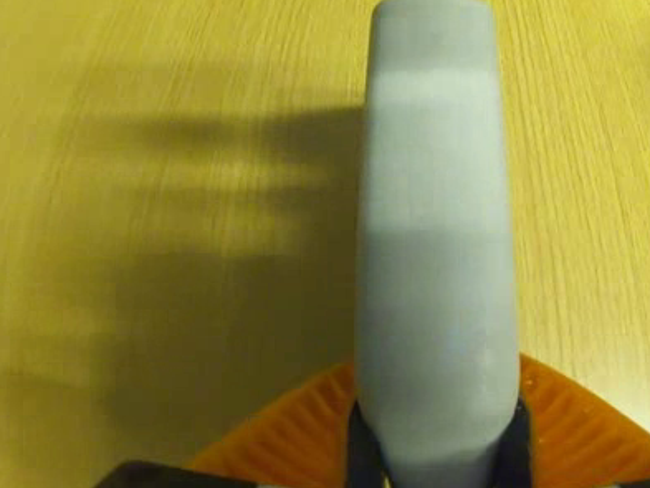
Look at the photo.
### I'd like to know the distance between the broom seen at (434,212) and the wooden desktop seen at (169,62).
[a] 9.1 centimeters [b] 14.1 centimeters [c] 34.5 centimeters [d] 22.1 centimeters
[d]

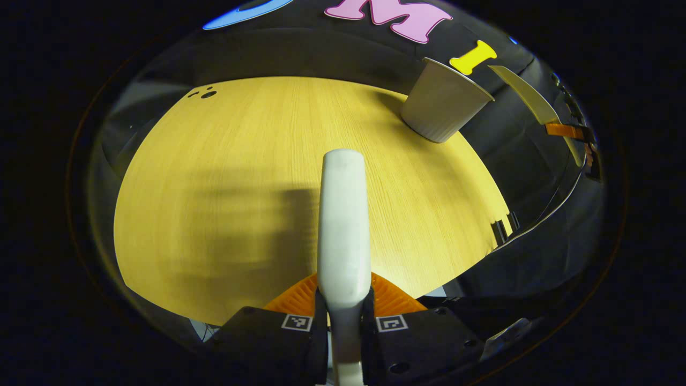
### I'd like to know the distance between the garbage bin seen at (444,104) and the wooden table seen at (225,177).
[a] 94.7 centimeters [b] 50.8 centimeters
[b]

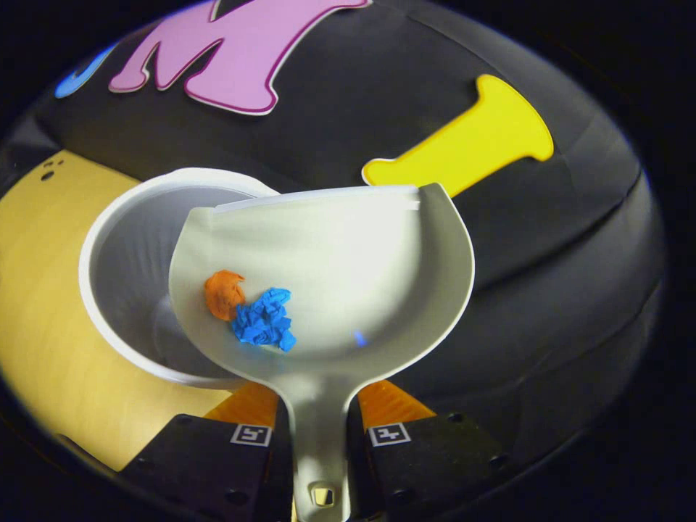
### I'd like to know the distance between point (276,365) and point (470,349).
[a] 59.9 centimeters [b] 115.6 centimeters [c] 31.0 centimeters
[a]

